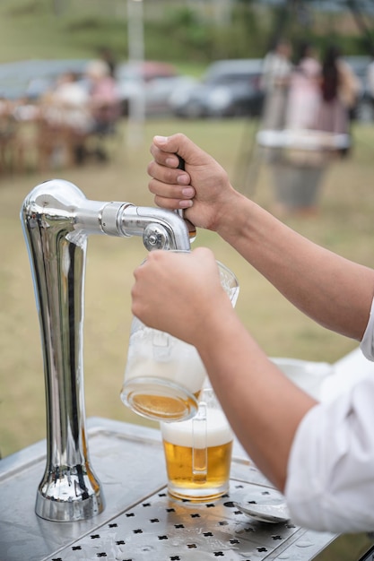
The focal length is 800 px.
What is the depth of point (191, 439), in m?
0.92
